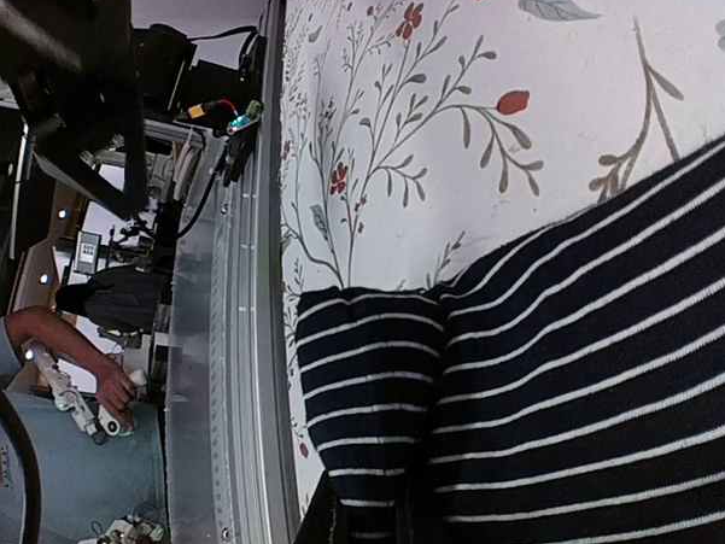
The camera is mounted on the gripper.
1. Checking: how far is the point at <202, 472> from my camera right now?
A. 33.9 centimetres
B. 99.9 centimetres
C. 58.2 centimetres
A
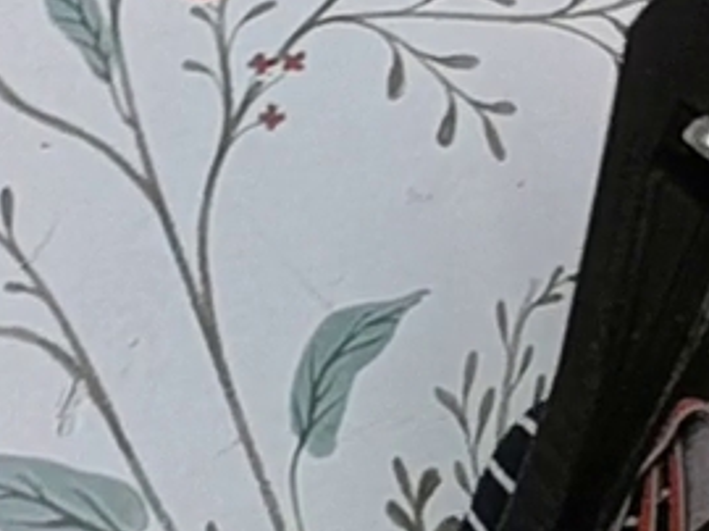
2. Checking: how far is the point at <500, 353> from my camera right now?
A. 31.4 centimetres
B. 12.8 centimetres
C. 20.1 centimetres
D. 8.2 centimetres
B
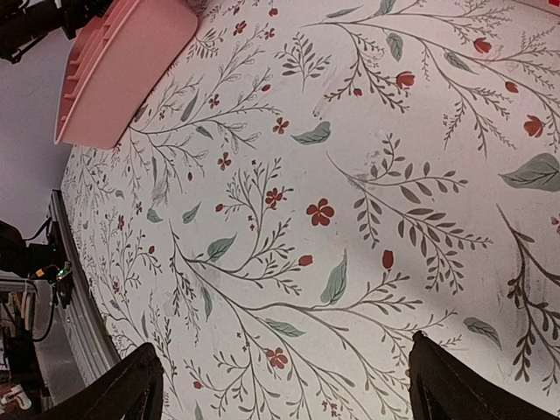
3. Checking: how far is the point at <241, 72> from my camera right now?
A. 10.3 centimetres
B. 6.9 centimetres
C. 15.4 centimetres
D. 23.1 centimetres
D
